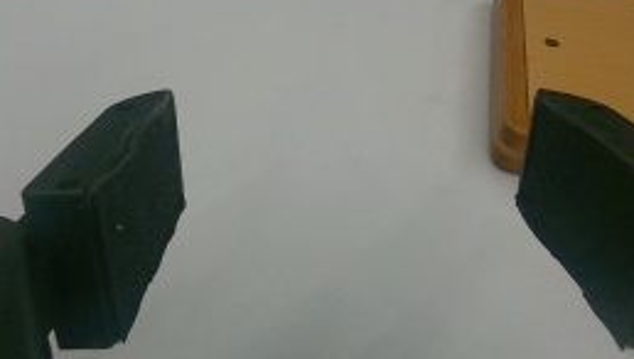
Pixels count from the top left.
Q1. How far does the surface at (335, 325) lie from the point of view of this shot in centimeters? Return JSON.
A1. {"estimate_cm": 16.3}

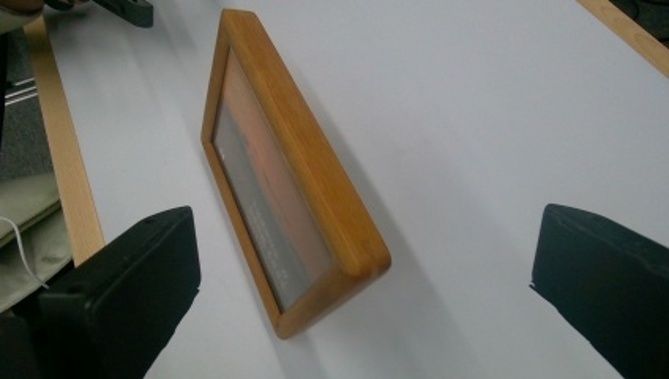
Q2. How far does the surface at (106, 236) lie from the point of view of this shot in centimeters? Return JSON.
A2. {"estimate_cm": 26.3}

